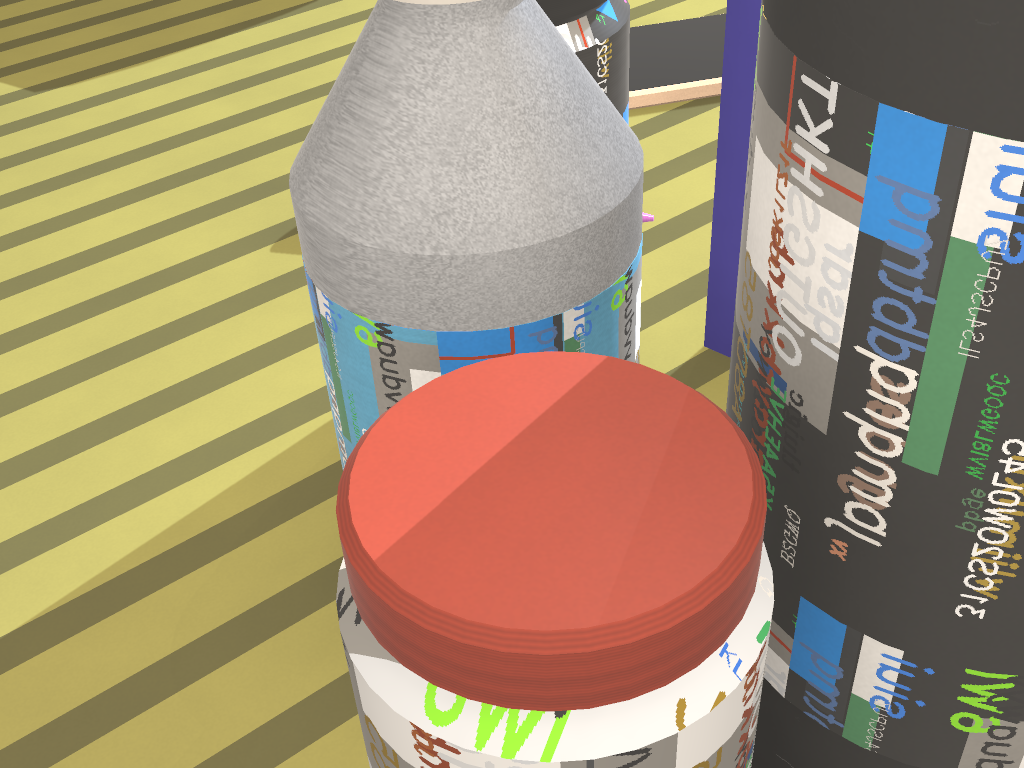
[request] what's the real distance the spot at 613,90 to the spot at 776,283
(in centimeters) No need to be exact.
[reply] 12 cm.
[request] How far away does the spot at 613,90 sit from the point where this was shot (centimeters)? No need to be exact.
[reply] 27 cm.
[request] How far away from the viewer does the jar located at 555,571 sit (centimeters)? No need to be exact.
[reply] 14 cm.
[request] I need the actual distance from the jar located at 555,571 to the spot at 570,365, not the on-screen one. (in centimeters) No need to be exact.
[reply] 4 cm.
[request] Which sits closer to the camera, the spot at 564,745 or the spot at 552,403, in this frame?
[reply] The spot at 564,745.
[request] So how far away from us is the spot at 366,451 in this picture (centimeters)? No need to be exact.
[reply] 16 cm.
